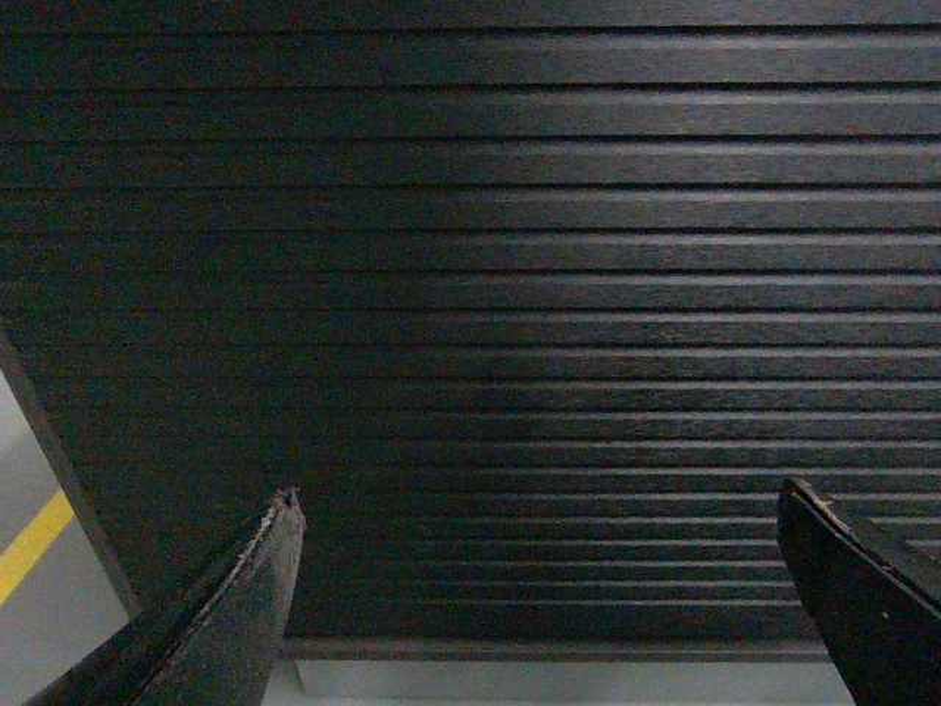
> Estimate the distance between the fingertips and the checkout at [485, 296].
~234 millimeters
